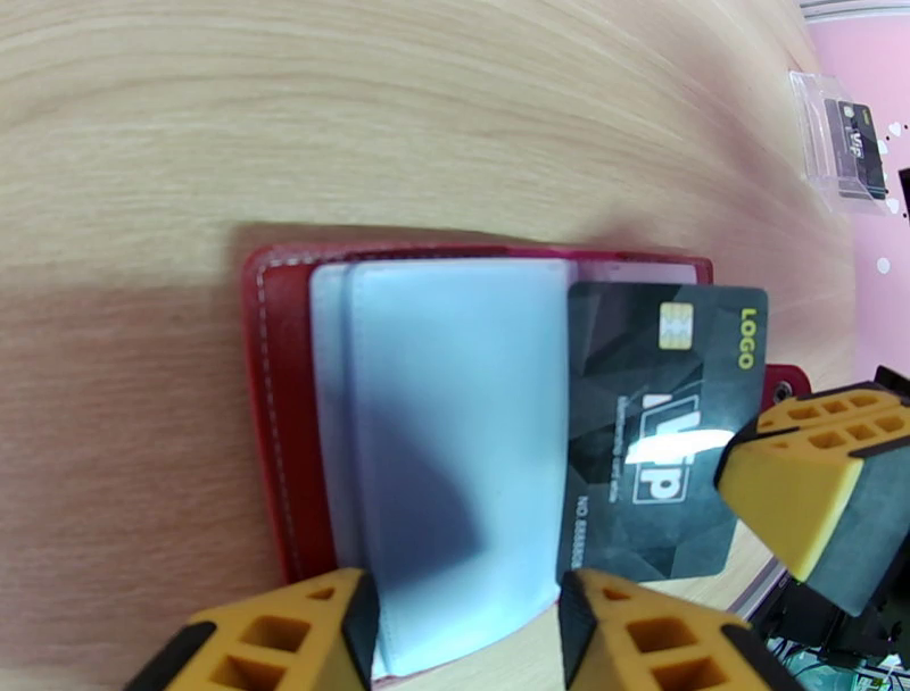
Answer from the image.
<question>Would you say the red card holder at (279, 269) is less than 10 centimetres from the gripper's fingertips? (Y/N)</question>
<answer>Y</answer>
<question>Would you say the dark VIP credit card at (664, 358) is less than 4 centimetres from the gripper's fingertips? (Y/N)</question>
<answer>N</answer>
